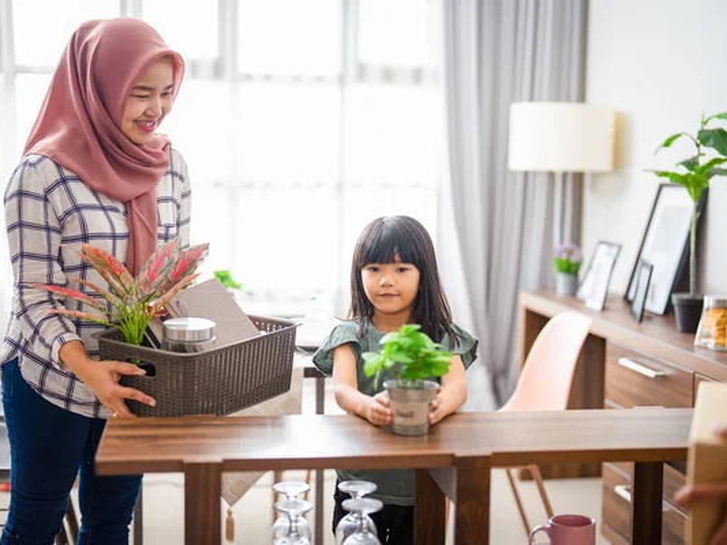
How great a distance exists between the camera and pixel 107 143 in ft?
5.98

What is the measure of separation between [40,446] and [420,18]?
300cm

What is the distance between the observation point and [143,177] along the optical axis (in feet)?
6.04

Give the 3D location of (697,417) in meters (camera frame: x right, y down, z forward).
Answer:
(0.42, 0.18, 1.16)

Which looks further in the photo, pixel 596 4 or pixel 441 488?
pixel 596 4

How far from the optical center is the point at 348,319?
1981mm

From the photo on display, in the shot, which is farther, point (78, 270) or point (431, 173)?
point (431, 173)

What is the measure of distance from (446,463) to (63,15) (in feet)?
10.7

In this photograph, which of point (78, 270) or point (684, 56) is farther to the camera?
point (684, 56)

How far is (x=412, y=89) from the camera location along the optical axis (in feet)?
13.9

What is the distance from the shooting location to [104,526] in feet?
6.17

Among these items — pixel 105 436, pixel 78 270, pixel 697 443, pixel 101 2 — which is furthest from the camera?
pixel 101 2

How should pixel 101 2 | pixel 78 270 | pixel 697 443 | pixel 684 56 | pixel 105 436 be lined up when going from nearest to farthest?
pixel 697 443
pixel 105 436
pixel 78 270
pixel 684 56
pixel 101 2

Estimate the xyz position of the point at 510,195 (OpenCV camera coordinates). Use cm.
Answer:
(70, -36, 431)

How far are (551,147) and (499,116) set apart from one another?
60 cm

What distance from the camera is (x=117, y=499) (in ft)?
6.18

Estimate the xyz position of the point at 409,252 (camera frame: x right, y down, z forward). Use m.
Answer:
(0.10, -0.04, 1.88)

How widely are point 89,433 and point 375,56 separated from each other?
2776 mm

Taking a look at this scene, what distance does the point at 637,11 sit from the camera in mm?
3699

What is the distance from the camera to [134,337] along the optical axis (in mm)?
1573

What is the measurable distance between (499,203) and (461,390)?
2.70 metres

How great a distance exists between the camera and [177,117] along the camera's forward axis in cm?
405

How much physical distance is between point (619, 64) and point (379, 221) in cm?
235
